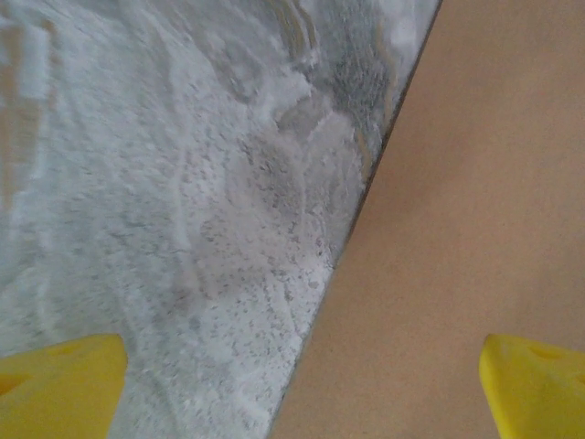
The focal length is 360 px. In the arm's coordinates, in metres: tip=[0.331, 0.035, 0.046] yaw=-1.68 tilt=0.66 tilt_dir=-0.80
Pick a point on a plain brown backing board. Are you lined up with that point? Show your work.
Plain brown backing board: at (466, 247)
Spot straight below the gripper: (259, 327)
Offset right in the image ~ 0.099 m
Offset up in the image ~ 0.025 m
Image right, in the arm's axes = (cos(yaw), sin(yaw)) = (cos(-1.68), sin(-1.68)) = (-0.109, -0.994)
Image up, in the arm's axes = (-sin(yaw), cos(yaw)) = (0.994, -0.109)
Move = offset right * image right + offset up * image up = 0.099 * (-0.109, -0.994) + 0.025 * (0.994, -0.109) = (0.014, -0.101) m
New position = tip + move = (0.331, 0.035) + (0.014, -0.101) = (0.345, -0.066) m
Distance to move = sqrt(0.014**2 + (-0.101)**2) = 0.102 m
Lined up (within 0.02 m)? 0.102 >= 0.02, so no
